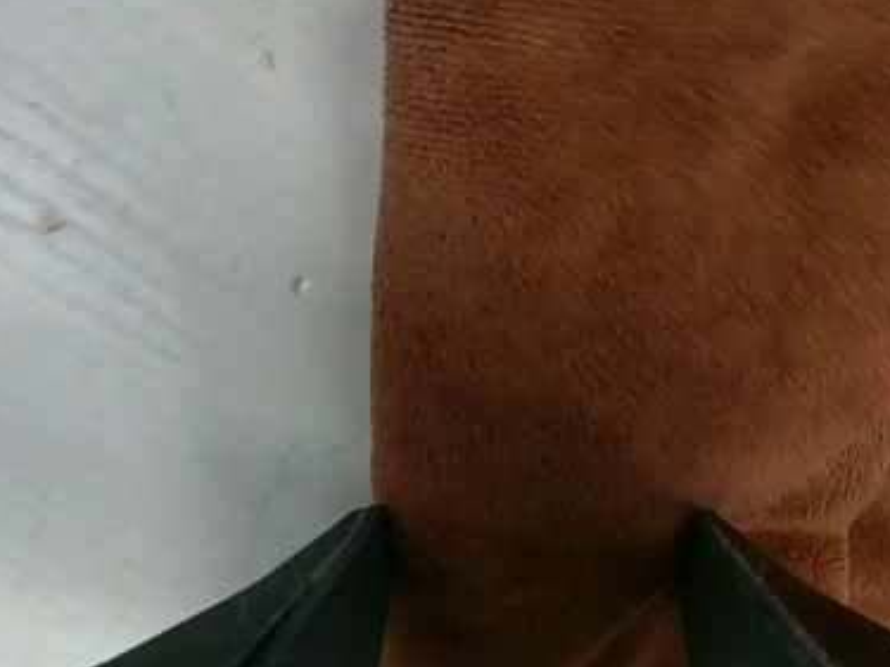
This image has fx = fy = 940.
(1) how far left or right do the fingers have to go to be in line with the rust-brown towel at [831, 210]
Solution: right 0.043 metres
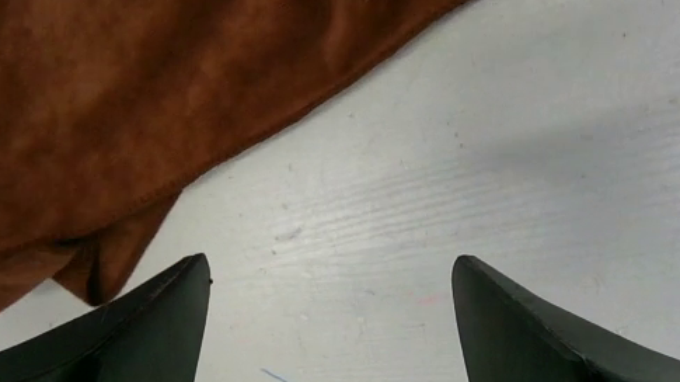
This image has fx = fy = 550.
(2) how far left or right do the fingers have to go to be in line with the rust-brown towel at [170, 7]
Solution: left 0.068 metres
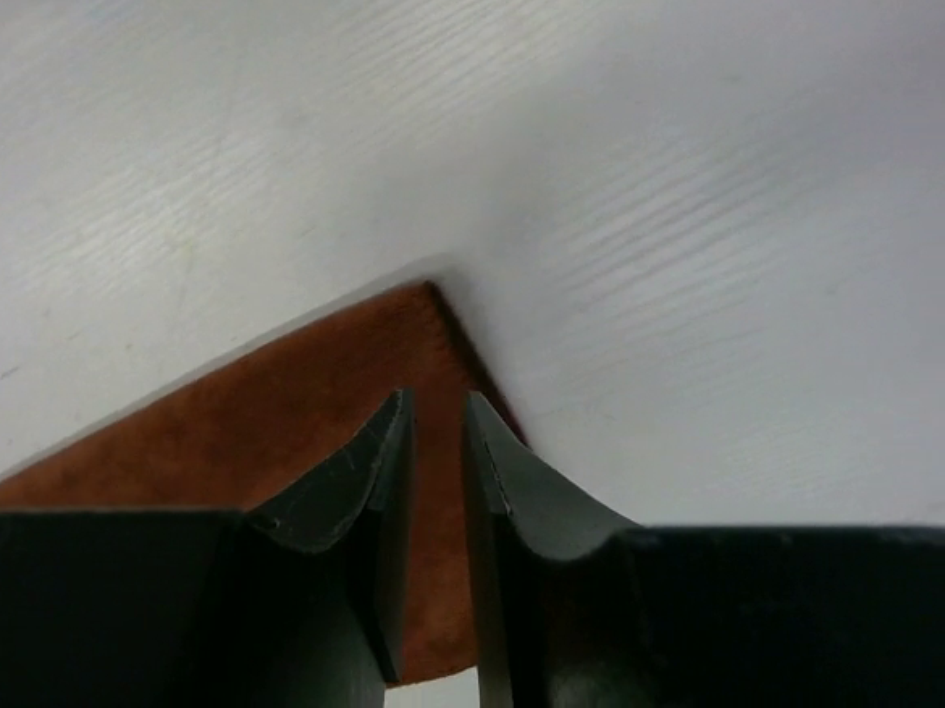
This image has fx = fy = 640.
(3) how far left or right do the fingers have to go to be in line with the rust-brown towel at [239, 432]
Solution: left 0.071 metres
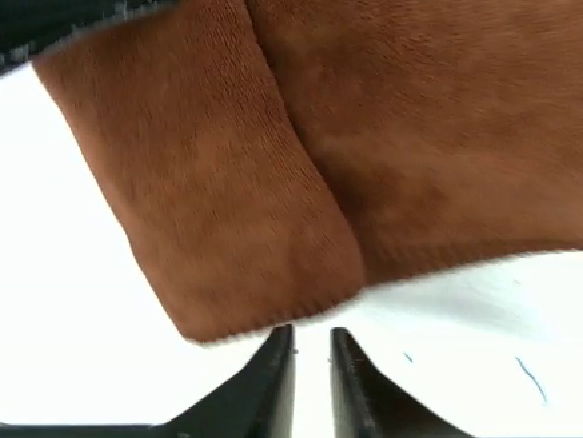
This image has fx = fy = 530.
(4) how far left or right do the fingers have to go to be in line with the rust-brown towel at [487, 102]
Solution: right 0.047 metres
